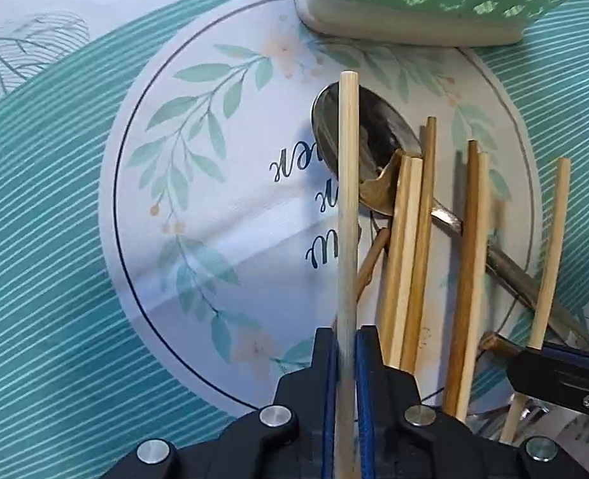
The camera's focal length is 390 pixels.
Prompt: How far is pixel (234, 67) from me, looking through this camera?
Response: I'd estimate 16.2 centimeters.

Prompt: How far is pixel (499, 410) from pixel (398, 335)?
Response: Somewhere around 8.7 centimeters.

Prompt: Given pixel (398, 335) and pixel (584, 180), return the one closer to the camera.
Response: Pixel (398, 335).

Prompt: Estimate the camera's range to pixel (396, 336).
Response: Close to 15.5 centimeters.

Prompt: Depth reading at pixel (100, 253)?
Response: I'd say 15.2 centimeters.

